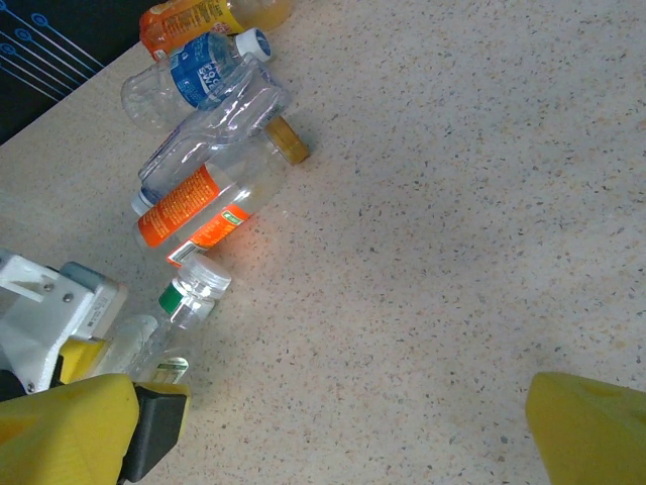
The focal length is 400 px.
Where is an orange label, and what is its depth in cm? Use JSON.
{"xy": [198, 191], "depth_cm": 31.0}
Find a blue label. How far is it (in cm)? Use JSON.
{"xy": [198, 66], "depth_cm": 36.2}
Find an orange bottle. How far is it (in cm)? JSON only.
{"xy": [174, 22], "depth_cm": 40.7}
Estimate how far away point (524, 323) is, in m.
0.231
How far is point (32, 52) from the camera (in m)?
0.550
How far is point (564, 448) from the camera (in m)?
0.080
